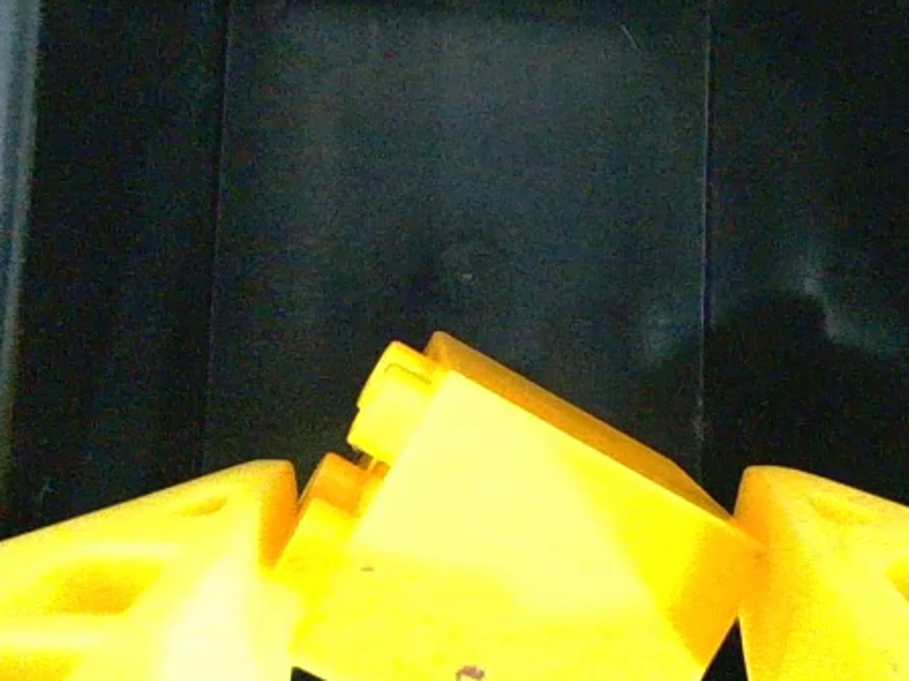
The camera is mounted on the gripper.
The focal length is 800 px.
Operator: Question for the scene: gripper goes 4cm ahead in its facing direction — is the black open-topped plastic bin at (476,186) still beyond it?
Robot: yes
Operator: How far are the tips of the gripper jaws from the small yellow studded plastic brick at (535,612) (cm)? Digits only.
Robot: 1.6
